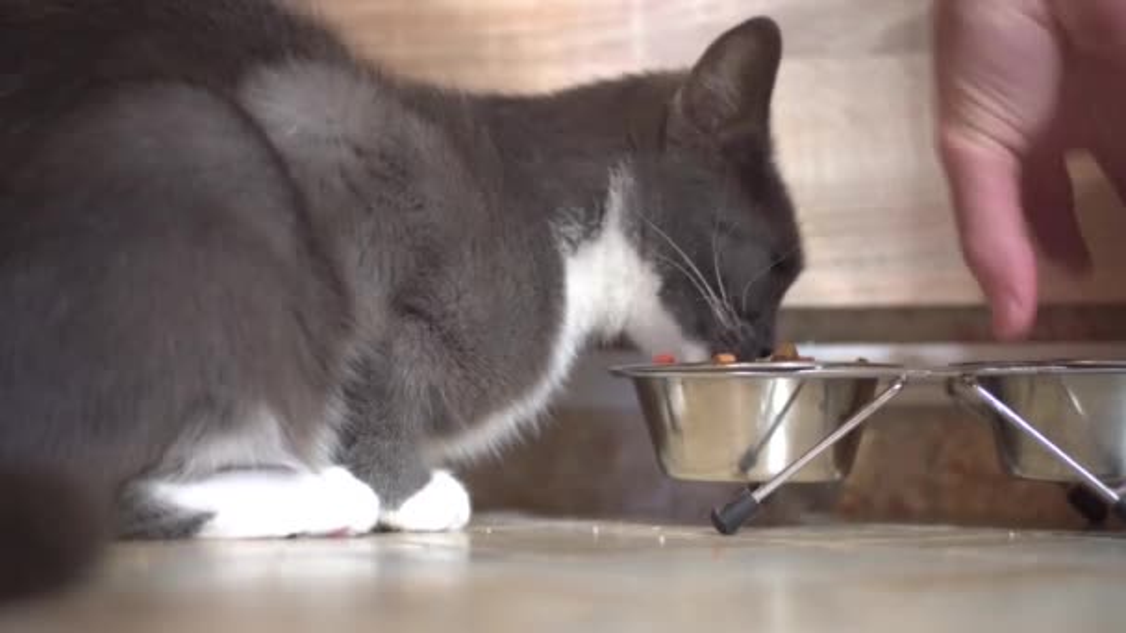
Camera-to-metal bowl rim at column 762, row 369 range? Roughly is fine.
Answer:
about 33 in
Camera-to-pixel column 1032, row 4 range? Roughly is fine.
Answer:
about 34 in
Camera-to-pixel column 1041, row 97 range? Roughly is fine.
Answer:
about 34 in
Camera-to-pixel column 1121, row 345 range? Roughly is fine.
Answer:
about 41 in
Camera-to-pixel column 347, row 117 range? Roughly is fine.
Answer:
about 32 in
